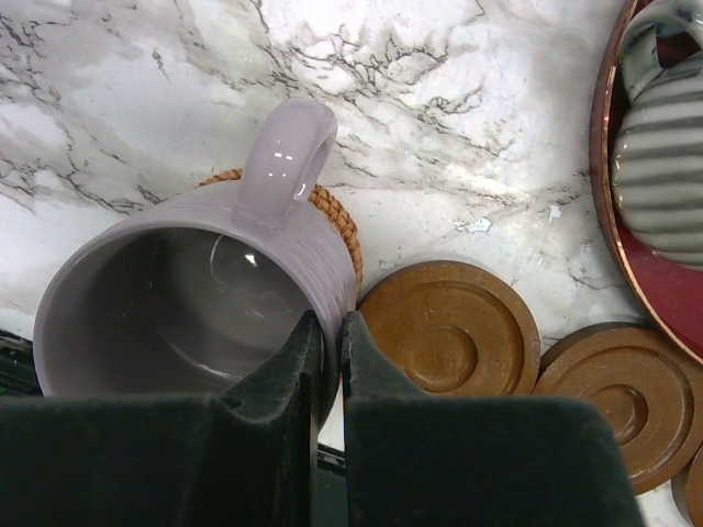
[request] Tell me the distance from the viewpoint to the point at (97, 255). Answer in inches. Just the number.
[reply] 5.1
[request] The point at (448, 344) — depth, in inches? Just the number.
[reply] 9.4
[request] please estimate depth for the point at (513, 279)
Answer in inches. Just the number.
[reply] 9.4
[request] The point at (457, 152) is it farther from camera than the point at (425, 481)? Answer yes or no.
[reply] yes
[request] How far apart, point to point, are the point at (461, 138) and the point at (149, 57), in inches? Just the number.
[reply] 6.4
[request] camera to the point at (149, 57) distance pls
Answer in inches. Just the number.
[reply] 8.3
